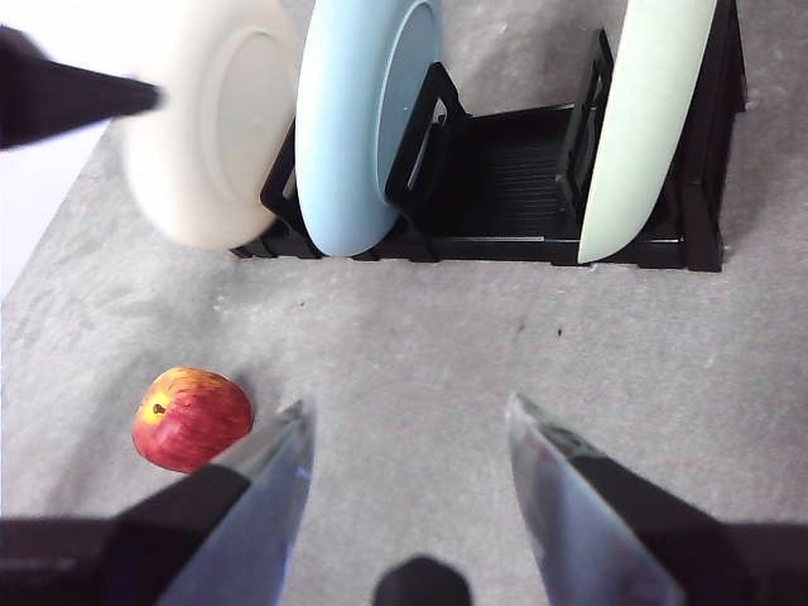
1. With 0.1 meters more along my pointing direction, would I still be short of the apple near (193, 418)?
Yes
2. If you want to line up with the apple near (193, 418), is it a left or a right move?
Left
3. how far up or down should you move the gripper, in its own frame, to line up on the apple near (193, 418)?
Down: 0.138 meters
